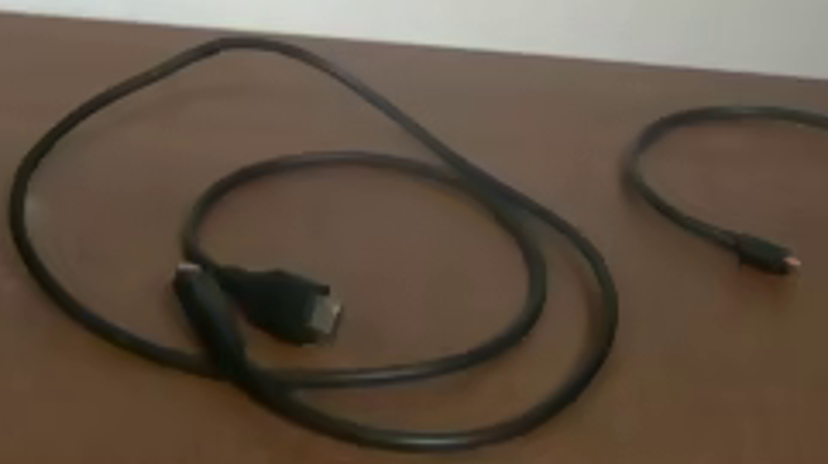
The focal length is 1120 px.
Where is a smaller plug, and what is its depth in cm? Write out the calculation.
Location: (286, 304)
Endpoints: (221, 284), (339, 323)
Span in pixels = √((339 - 221)² + (323 - 284)²) = 124 px
Physical span ≈ 4.7 cm
Depth = focal length × physical span / span in pixels = 1120 × 4.7 / 124 = 42.5 cm
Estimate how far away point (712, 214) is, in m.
0.499
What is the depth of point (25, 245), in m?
0.427
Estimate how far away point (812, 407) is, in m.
0.388
